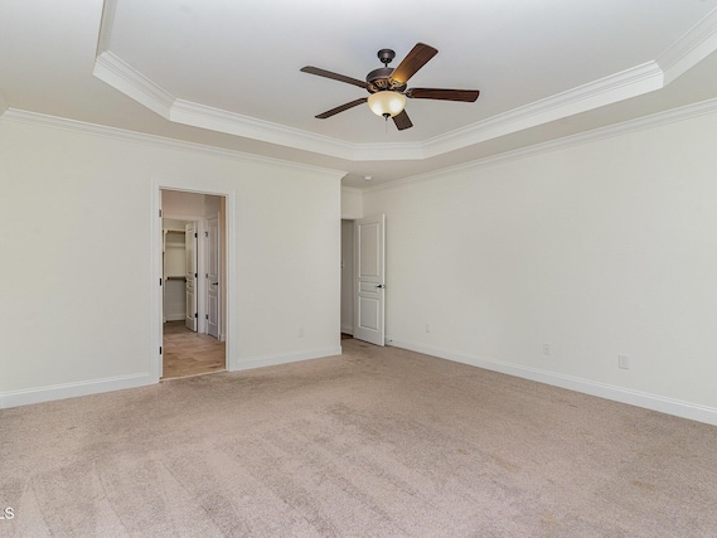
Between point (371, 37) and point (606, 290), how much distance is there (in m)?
3.15

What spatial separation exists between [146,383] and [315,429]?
2.20 meters

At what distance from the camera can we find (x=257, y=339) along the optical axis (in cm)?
520

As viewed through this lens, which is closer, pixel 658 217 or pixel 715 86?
pixel 715 86

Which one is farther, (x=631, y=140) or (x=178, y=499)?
(x=631, y=140)

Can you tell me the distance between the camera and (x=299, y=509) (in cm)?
220

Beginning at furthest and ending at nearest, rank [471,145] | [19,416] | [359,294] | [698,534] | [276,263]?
[359,294], [276,263], [471,145], [19,416], [698,534]

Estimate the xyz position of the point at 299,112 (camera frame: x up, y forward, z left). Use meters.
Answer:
(1.52, 4.11, 0.57)

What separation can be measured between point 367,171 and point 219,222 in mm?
2582

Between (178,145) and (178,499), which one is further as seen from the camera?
(178,145)

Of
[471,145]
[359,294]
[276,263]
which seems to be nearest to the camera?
[471,145]

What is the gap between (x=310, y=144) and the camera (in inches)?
191

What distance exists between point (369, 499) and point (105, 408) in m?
2.67

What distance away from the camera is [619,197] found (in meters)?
3.88

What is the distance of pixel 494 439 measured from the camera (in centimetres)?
304

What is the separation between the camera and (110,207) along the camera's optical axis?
4.24 m

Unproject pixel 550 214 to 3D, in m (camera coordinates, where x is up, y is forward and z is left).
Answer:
(0.59, 4.45, -2.08)

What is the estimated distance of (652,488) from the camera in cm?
234

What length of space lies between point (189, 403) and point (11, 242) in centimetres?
208

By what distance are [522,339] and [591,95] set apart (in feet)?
8.52

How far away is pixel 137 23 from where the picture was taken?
263 centimetres

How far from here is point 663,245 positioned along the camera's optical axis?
11.8 feet

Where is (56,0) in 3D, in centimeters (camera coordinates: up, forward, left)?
(135, 217, 152)
